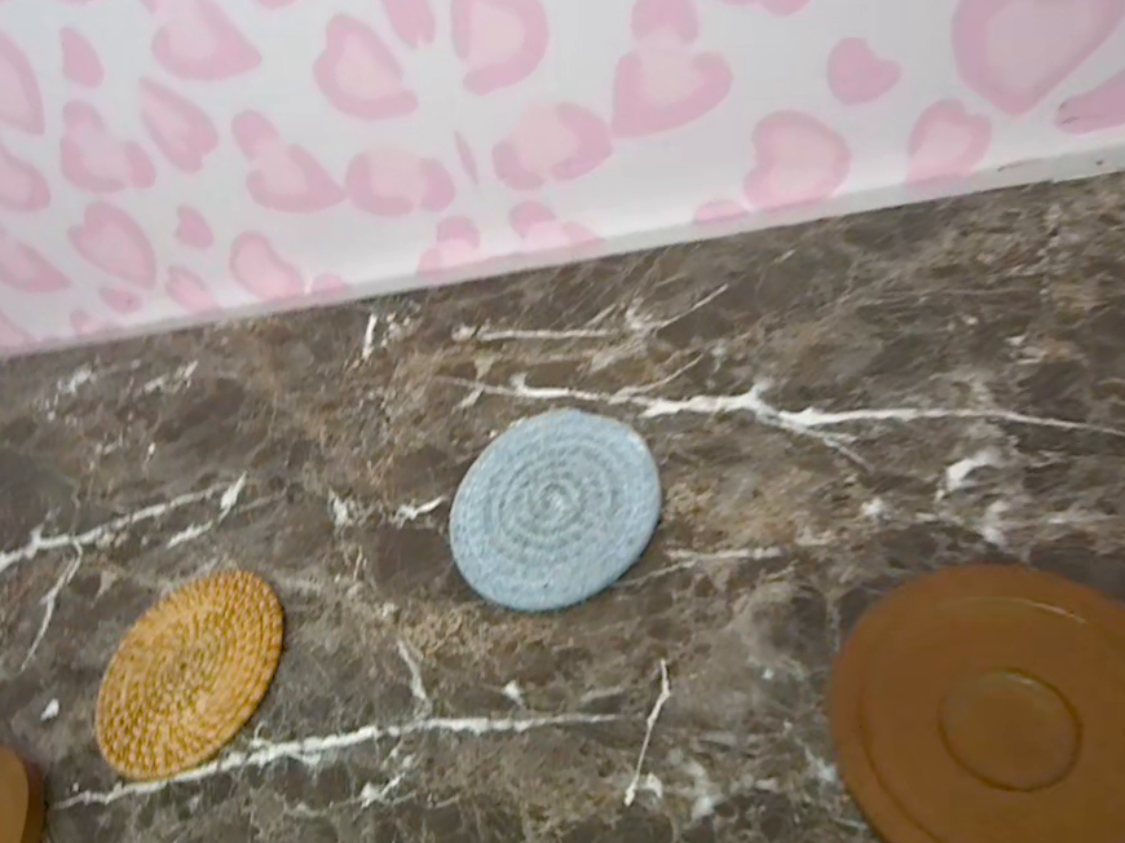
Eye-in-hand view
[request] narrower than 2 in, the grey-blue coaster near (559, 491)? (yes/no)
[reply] no
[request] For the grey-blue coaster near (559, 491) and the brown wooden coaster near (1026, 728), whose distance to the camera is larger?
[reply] the grey-blue coaster
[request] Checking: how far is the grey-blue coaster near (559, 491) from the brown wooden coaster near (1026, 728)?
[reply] roughly 20.4 cm
